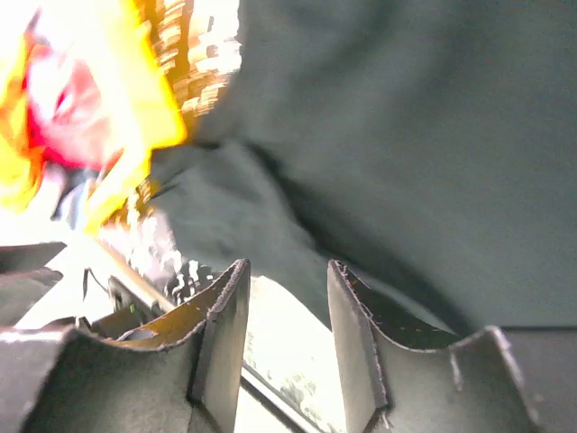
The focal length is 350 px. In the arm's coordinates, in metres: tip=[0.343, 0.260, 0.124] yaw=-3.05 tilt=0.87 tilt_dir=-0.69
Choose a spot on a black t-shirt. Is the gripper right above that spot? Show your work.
Black t-shirt: at (393, 139)
Where the gripper would land: (398, 210)
Offset right in the image ≈ -0.006 m
Offset up in the image ≈ 0.046 m
Image right, in the arm's axes = (cos(yaw), sin(yaw)) = (cos(-3.05), sin(-3.05)) = (-0.996, -0.091)
Image up, in the arm's axes = (-sin(yaw), cos(yaw)) = (0.091, -0.996)
Move = offset right × image right + offset up × image up = -0.006 × (-0.996, -0.091) + 0.046 × (0.091, -0.996) = (0.010, -0.045) m
Target = tip + move = (0.343, 0.260) + (0.010, -0.045) = (0.353, 0.215) m
Length of the move = √(0.010² + (-0.045)²) = 0.046 m
Lined up (within 0.02 m)? 0.046 ≥ 0.02, so no
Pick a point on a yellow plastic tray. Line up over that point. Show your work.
Yellow plastic tray: at (111, 40)
Where the gripper would land: (398, 210)
Offset right in the image ≈ -0.265 m
Offset up in the image ≈ 0.129 m
Image right, in the arm's axes = (cos(yaw), sin(yaw)) = (cos(-3.05), sin(-3.05)) = (-0.996, -0.091)
Image up, in the arm's axes = (-sin(yaw), cos(yaw)) = (0.091, -0.996)
Move = offset right × image right + offset up × image up = -0.265 × (-0.996, -0.091) + 0.129 × (0.091, -0.996) = (0.276, -0.104) m
Target = tip + move = (0.343, 0.260) + (0.276, -0.104) = (0.619, 0.156) m
Length of the move = √(0.276² + (-0.104)²) = 0.295 m
Lined up already (within 0.02 m)? 0.295 ≥ 0.02, so no
